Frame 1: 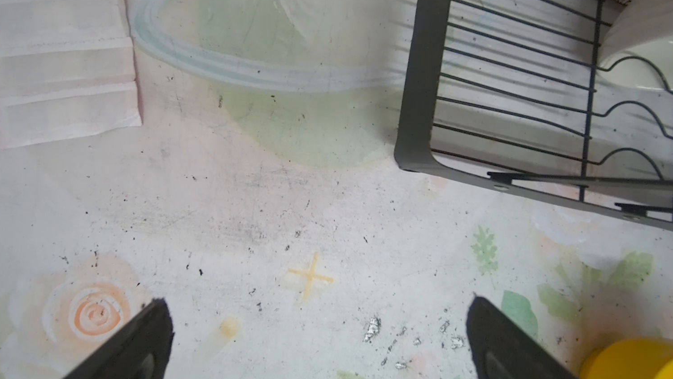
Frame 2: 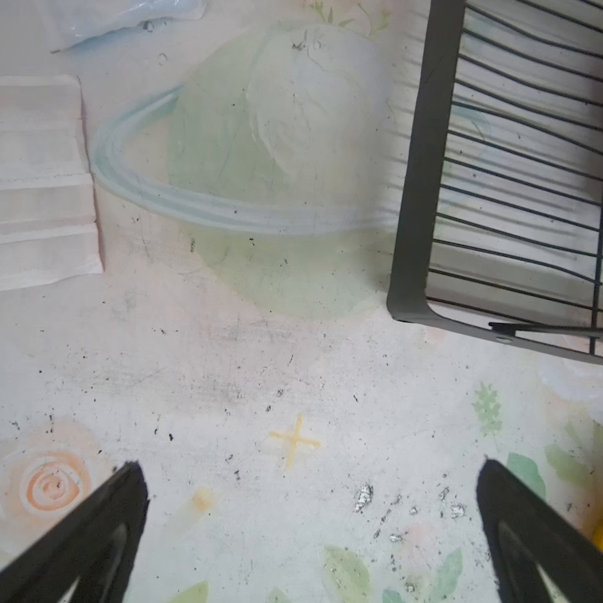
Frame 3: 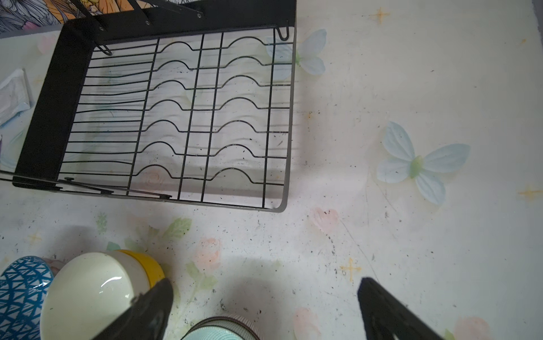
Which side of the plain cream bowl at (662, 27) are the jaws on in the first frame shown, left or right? Left
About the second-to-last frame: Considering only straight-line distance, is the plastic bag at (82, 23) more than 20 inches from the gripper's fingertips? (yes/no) No
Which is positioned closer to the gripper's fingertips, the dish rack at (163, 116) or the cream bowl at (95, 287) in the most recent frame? The cream bowl
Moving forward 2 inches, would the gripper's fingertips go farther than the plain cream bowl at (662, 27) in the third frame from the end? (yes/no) No
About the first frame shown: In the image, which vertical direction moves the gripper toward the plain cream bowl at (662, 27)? Up
